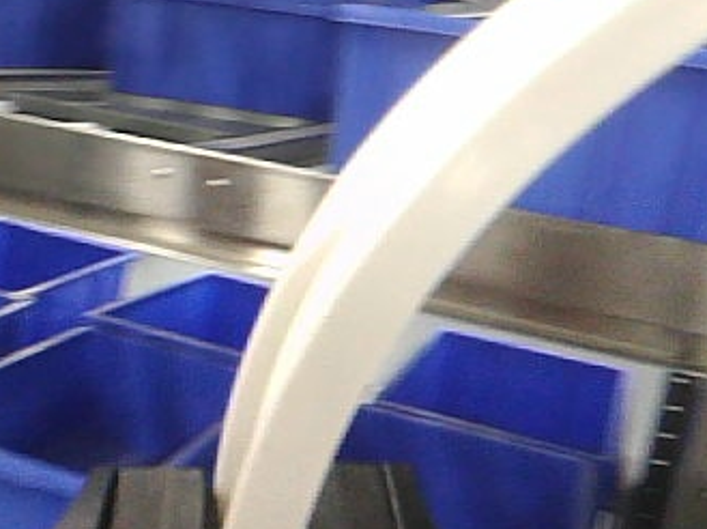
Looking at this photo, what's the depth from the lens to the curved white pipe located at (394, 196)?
About 3.4 inches from the camera.
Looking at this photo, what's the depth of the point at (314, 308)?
About 3.5 inches from the camera.
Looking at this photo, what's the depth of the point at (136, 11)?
About 57.9 inches from the camera.
